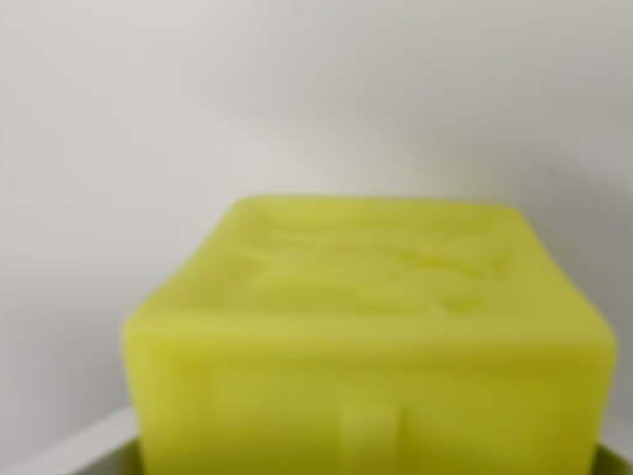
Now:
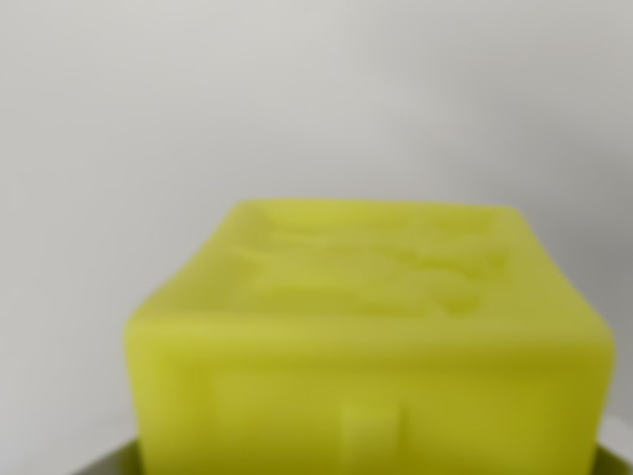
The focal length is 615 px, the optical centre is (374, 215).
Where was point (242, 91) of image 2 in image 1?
[7, 182]
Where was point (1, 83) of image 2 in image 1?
out of view
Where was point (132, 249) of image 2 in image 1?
out of view
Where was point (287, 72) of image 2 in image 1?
[127, 130]
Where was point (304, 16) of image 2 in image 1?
out of view
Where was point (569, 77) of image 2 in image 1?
out of view
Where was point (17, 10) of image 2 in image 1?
out of view
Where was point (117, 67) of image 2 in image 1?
out of view
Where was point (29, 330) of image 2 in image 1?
out of view
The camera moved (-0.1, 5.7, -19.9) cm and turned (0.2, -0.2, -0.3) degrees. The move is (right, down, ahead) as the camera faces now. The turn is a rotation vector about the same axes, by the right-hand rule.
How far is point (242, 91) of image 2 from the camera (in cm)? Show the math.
Match in image 1: (7, 182)
Lens distortion: small
With the camera's turn undone = (7, 182) rotated by (-0.2, 0.2, 0.3) degrees = (10, 182)
Shift in x = 10 − 242 = -232 px
Pixels from centre = 10 − 374 = -364 px
Depth = (focal length × move right − pixels from centre × move ahead) ÷ shift = (615 × (-0.1) − (-364) × (-19.9)) ÷ (-232) = (-61.5 − 7243.6) ÷ (-232) = -7305.1 ÷ (-232) = 31.5 cm
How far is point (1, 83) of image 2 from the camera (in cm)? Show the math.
Match in image 1: out of view, so can't triangulate
Estimated depth ≈ 31.6 cm
